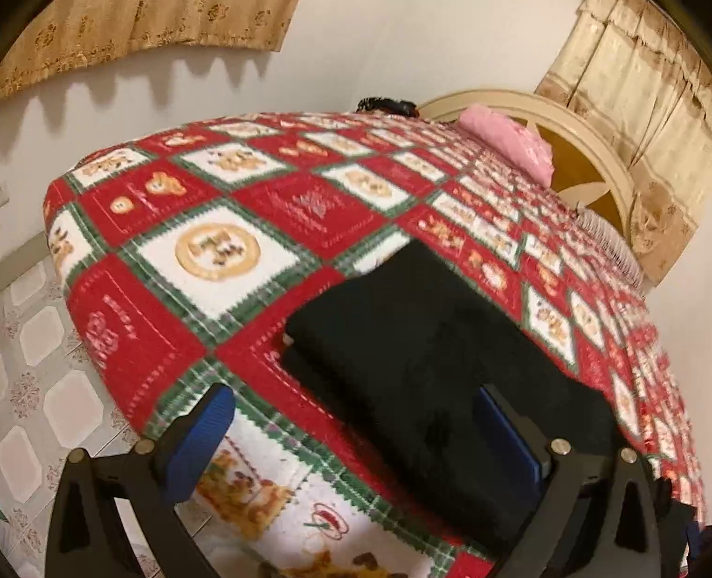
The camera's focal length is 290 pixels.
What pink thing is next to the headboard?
A pillow

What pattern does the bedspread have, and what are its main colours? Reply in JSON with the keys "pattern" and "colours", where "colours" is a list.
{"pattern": "patchwork squares", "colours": ["red", "white", "green"]}

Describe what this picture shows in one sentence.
A robot gripper with blue pads is held over a bed with a red, white and green patchwork cover, where a folded black cloth lies near the front and pillows sit by the headboard.

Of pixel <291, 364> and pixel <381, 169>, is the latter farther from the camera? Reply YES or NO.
YES

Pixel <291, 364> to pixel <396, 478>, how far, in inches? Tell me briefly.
Close to 2.9 inches.

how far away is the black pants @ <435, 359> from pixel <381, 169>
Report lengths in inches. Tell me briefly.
They're about 11.5 inches apart.

